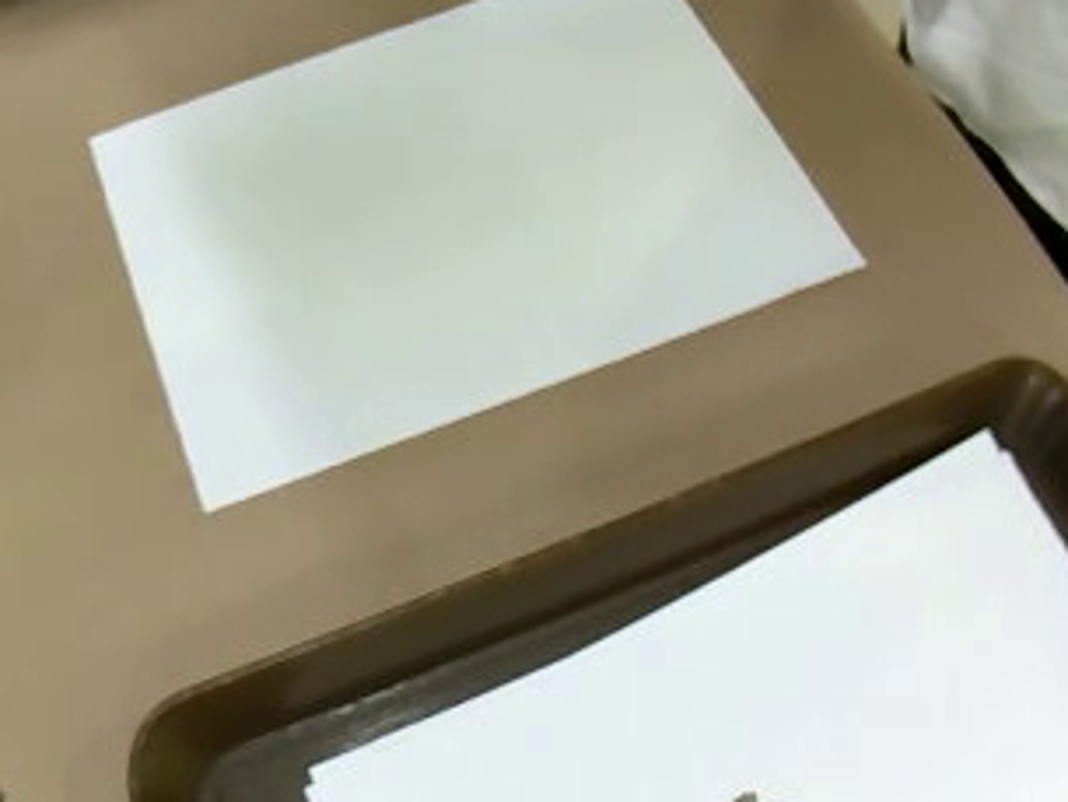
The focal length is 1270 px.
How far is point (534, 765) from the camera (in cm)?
43.4
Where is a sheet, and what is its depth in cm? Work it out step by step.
Pixel: (432, 222)
Edge pixels: (148, 326), (756, 102)
Apparent size = √((756 - 148)² + (326 - 102)²) = 648 px
Physical size ≈ 29.5 cm
Distance = focal length × physical size / apparent size = 1270 × 29.5 / 648 = 57.8 cm
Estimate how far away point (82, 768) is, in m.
0.460
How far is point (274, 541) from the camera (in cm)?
49.0
